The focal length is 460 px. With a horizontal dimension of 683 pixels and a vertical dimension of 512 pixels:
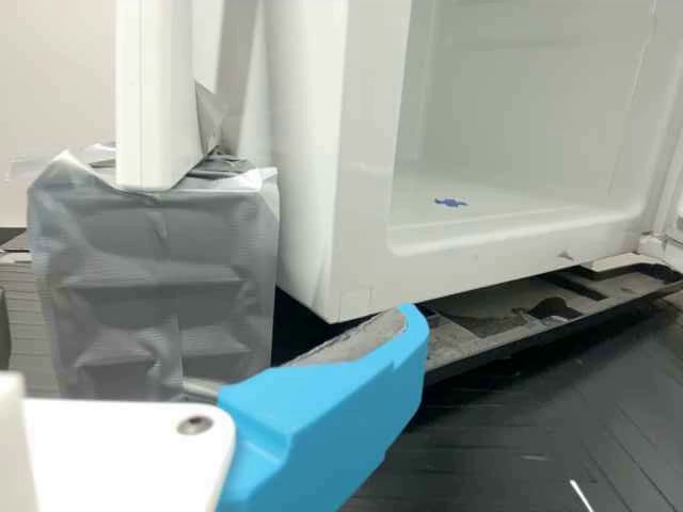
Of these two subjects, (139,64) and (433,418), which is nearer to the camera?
(139,64)

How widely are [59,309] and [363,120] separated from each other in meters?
0.148

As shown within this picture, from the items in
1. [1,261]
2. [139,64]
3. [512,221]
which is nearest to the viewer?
[139,64]

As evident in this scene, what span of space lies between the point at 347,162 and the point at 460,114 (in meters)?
0.396

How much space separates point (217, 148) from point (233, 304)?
123 mm

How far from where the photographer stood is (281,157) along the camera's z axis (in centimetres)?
24.3

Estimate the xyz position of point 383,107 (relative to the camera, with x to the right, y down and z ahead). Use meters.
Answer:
(0.017, -0.066, 0.207)

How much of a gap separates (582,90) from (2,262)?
20.74 inches

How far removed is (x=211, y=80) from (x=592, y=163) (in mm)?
330

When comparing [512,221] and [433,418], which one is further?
[512,221]

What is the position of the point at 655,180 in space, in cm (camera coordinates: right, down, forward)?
(25.3, -6.1, 38.5)

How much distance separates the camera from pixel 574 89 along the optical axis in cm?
43.5

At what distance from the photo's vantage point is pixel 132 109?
0.175 metres

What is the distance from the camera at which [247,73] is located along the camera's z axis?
0.263 m

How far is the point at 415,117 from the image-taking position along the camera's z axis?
24.25 inches

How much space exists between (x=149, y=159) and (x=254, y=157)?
9.7cm

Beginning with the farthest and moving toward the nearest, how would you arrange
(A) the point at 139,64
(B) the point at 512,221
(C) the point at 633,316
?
(C) the point at 633,316 > (B) the point at 512,221 > (A) the point at 139,64

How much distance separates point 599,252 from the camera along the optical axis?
371 mm

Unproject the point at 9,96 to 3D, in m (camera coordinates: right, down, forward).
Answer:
(-0.574, -0.272, 0.801)

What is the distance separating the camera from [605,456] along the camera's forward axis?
212mm

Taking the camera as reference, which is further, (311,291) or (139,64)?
(311,291)

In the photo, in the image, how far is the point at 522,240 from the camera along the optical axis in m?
0.305

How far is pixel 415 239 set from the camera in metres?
0.260
